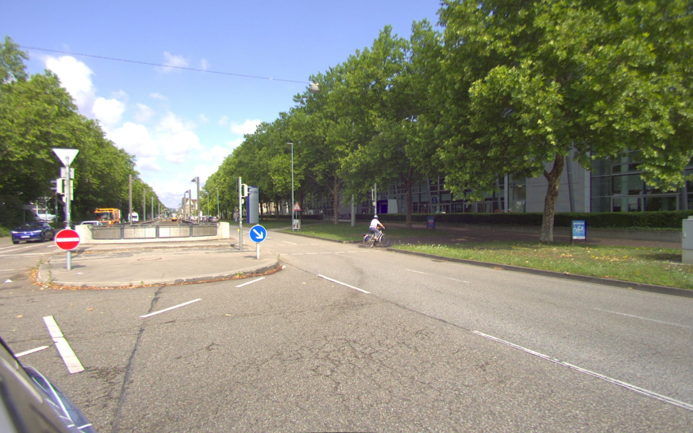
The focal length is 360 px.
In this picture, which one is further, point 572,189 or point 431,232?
point 572,189

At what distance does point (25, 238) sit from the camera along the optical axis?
26.3 metres

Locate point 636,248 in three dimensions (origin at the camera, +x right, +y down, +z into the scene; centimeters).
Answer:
(1673, 185, 2043)

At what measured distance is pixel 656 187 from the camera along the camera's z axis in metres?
36.8

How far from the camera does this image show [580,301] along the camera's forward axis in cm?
837

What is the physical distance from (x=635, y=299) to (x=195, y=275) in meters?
11.4

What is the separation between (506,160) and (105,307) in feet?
49.3

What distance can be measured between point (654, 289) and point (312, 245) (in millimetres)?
17413

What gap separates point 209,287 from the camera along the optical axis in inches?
340

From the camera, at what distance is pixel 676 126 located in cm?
1121

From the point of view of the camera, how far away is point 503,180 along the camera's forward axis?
49.5 ft

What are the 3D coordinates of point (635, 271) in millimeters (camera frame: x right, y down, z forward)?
(9779, 1829, 11956)

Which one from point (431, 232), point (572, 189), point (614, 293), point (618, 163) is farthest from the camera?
point (572, 189)

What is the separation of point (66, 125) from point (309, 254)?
24.1 meters

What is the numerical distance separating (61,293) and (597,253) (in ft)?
67.0

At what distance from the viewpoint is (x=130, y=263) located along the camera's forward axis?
1365 centimetres

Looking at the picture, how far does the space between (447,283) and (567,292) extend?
3.12 metres

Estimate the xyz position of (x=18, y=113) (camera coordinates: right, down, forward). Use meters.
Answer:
(-26.19, -8.04, 29.21)

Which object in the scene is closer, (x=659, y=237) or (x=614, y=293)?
(x=614, y=293)

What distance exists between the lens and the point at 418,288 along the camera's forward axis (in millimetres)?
10012

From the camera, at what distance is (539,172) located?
55.6 ft

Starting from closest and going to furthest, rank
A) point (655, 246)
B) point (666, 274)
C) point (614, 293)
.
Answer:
point (614, 293) < point (666, 274) < point (655, 246)

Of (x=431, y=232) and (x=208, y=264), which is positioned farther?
(x=431, y=232)
